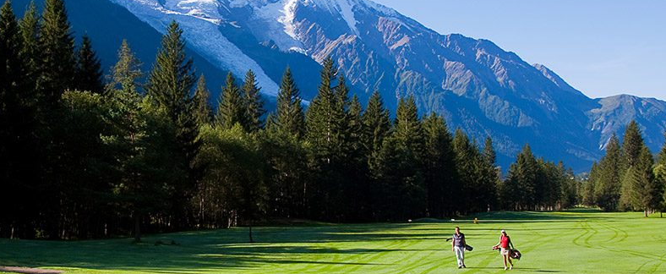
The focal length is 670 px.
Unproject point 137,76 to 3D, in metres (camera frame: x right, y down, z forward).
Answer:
(-21.15, -6.53, 69.39)

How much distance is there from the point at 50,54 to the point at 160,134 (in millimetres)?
15580

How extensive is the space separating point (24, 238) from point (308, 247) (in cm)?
2329

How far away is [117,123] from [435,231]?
35276mm

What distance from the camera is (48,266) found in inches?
1157

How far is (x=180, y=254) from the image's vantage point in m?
40.8

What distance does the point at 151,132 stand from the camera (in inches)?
2120

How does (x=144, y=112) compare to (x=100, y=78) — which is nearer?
(x=144, y=112)

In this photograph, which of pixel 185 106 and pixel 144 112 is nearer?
pixel 144 112

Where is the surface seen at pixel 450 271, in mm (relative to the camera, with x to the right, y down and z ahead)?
(5120, 6254, 33077)

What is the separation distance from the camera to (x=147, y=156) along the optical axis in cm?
5194

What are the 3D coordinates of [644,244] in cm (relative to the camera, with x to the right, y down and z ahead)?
(2085, 744, 5234)

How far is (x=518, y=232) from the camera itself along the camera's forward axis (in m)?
70.6

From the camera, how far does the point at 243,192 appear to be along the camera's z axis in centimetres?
7911

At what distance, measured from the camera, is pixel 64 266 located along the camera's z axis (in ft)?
98.0

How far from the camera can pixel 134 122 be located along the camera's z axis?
53820 millimetres

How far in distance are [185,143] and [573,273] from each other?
43.5 metres

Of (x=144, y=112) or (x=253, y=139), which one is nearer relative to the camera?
(x=144, y=112)

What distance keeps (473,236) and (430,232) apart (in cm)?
801

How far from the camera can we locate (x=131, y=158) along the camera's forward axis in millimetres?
50912

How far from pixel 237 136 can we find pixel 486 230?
2814 cm
